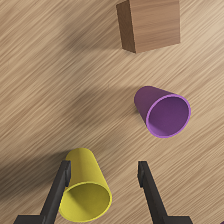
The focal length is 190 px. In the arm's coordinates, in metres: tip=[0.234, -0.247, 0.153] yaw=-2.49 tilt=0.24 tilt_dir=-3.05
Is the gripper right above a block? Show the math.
Block: pixel (149, 22)
Where the gripper would land: (86, 108)
Gap right in the image ≈ 0.072 m
Gap up in the image ≈ 0.129 m
Image right, in the arm's axes = (cos(yaw), sin(yaw)) = (cos(-2.49), sin(-2.49)) = (-0.795, -0.606)
Image up, in the arm's axes = (-sin(yaw), cos(yaw)) = (0.606, -0.795)
Move = gap right · image right + gap up · image up = 0.072 · (-0.795, -0.606) + 0.129 · (0.606, -0.795) = (0.021, -0.146) m
New position = tip + move = (0.234, -0.247) + (0.021, -0.146) = (0.255, -0.393) m
Distance to move = √(0.021² + (-0.146)²) = 0.148 m
Lined up (within 0.02 m)? 0.148 ≥ 0.02, so no
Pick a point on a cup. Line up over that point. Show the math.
Cup: pixel (163, 112)
Where the gripper would land: (86, 108)
Gap right in the image ≈ 0.123 m
Gap up in the image ≈ -0.004 m
Image right, in the arm's axes = (cos(yaw), sin(yaw)) = (cos(-2.49), sin(-2.49)) = (-0.795, -0.606)
Image up, in the arm's axes = (-sin(yaw), cos(yaw)) = (0.606, -0.795)
Move = gap right · image right + gap up · image up = 0.123 · (-0.795, -0.606) + (-0.004) · (0.606, -0.795) = (-0.100, -0.071) m
New position = tip + move = (0.234, -0.247) + (-0.100, -0.071) = (0.134, -0.318) m
Distance to move = √((-0.100)² + (-0.071)²) = 0.123 m
Lined up before the move (within 0.02 m)? 0.123 ≥ 0.02, so no
